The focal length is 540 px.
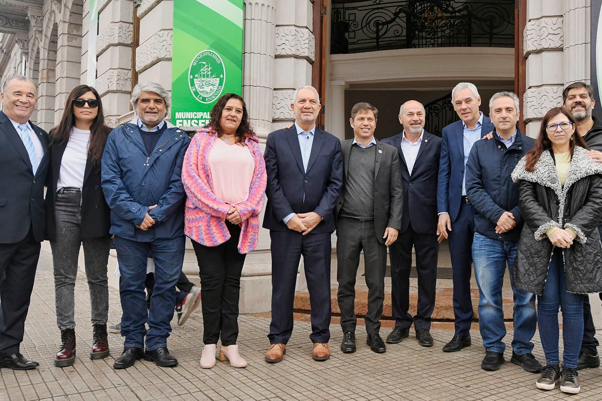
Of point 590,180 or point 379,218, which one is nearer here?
point 590,180

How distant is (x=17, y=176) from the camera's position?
13.2 ft

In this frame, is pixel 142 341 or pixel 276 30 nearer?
pixel 142 341

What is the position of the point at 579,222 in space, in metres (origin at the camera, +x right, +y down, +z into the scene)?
(1.86, 0.15, 3.67)

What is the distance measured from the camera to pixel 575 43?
5.87 metres

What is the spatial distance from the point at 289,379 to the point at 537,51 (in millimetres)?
4605

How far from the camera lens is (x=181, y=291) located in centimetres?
531

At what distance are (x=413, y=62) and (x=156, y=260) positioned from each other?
9.90 metres

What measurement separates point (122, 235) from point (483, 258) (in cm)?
283

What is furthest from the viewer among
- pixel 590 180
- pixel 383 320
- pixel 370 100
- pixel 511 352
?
pixel 370 100

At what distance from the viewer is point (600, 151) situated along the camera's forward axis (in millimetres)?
3998

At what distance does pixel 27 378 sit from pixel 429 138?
12.4ft

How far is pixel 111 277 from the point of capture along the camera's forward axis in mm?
7725

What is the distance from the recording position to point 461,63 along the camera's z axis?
41.5 ft

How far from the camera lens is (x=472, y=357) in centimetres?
445

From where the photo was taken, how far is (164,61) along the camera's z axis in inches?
268

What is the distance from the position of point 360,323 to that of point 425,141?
2023mm

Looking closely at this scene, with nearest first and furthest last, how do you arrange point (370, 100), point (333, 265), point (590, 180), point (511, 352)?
point (590, 180) → point (511, 352) → point (333, 265) → point (370, 100)

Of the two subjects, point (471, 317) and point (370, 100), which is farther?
point (370, 100)

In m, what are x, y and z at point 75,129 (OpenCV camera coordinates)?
(-1.84, -0.58, 4.42)

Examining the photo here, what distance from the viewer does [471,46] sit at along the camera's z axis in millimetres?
13091

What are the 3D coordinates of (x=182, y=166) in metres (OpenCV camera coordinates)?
(-0.93, -0.27, 4.26)

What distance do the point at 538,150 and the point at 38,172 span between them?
12.2 feet
